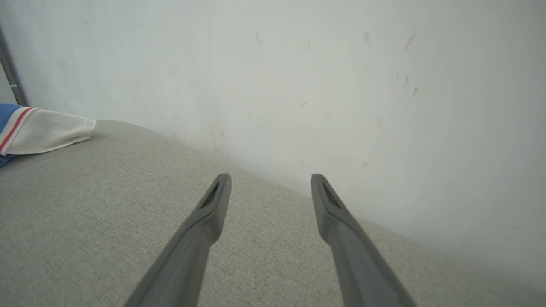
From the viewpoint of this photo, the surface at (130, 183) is 30.6 centimetres away.
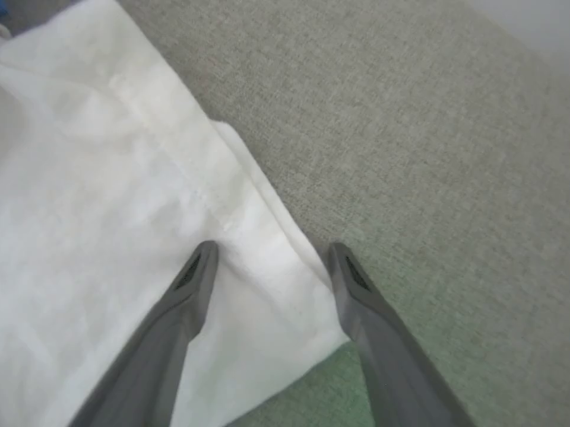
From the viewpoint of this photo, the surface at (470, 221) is 10.6 centimetres away.
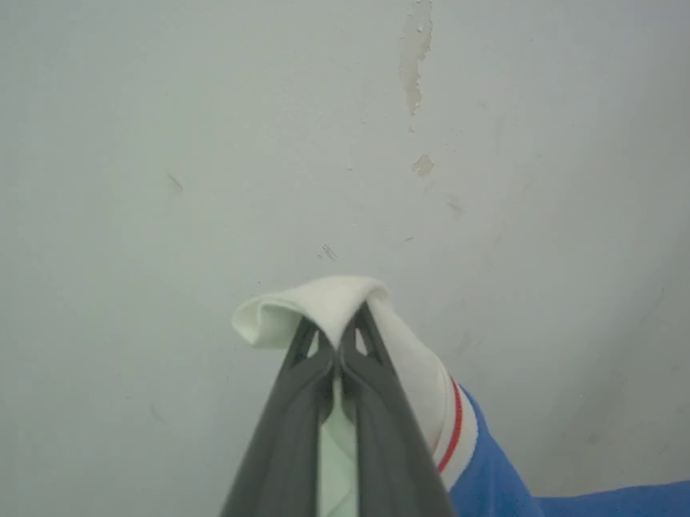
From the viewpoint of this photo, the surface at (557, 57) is 28.8 centimetres away.
